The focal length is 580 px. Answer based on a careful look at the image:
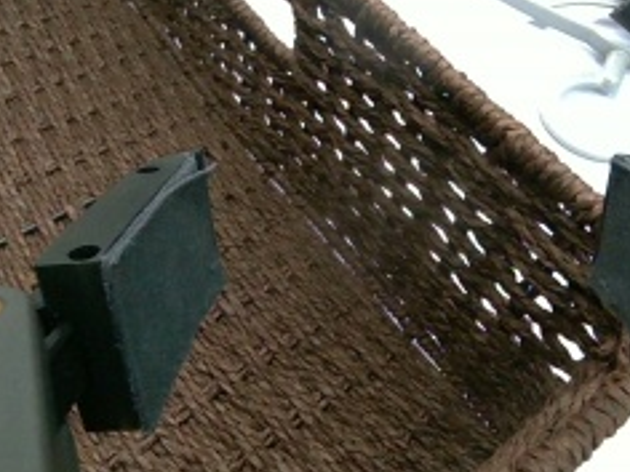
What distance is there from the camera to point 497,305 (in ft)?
0.560

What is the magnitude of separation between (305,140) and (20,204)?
125 millimetres

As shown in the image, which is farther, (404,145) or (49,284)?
(404,145)

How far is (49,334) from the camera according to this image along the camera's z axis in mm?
79

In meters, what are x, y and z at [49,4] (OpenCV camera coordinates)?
(-0.144, -0.127, 0.334)

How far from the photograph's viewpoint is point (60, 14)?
0.329 m

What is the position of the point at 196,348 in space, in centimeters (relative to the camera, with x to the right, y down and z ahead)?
(-4.4, 4.3, 22.5)

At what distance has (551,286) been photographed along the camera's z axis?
145 millimetres

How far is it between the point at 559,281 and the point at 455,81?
0.058 m

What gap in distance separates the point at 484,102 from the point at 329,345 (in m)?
0.122

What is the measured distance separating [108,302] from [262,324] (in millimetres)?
158

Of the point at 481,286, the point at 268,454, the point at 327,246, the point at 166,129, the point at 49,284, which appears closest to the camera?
the point at 49,284

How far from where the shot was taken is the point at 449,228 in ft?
0.574

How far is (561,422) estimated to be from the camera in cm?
10.7

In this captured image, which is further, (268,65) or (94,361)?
(268,65)

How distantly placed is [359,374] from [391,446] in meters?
0.029

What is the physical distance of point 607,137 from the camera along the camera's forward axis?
12.06 inches

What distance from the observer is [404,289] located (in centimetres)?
22.2

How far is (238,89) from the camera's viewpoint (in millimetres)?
268

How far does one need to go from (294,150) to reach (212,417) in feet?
0.363

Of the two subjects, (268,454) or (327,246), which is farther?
(327,246)

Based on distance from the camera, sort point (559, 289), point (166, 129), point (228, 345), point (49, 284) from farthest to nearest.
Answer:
point (166, 129)
point (228, 345)
point (559, 289)
point (49, 284)

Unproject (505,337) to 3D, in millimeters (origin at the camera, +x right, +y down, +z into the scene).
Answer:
(60, 32, 175)
